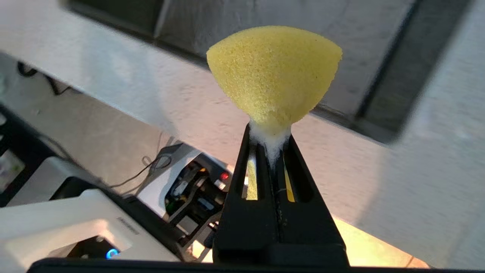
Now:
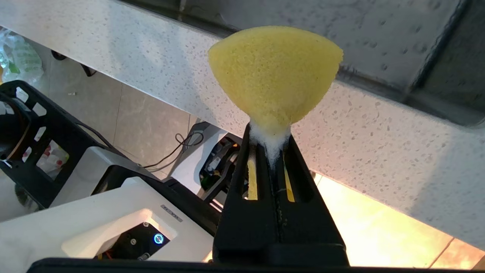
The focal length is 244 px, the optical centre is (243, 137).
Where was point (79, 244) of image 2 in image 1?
[24, 247]
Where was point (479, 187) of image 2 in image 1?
[395, 194]
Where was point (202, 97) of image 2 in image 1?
[166, 112]
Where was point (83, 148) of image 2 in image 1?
[41, 159]
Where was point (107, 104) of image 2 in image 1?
[72, 124]
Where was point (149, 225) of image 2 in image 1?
[103, 240]
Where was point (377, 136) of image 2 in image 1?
[315, 150]
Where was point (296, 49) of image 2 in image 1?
moved
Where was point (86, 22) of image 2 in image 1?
[61, 38]
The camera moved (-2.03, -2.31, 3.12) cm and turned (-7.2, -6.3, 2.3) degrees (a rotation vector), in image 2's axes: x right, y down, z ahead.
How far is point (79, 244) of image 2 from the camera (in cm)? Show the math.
In image 1: (24, 247)
Lens distortion: small
Corrected for the turn = (24, 247) rotated by (7.2, 6.3, -2.3) degrees = (80, 212)
Parallax in y = 212 − 244 = -32 px
Pixels from centre = 212 − 137 = 75 px
Depth = (focal length × move down − pixels from centre × move ahead) / parallax = (244 × (-2.31) − 75 × 3.12) / (-32) = (-563.64 − 234) / (-32) = -797.64 / (-32) = 24.9 cm
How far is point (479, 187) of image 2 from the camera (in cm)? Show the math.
In image 1: (395, 194)
Lens distortion: too large to triangulate
Estimated depth ≈ 23.0 cm
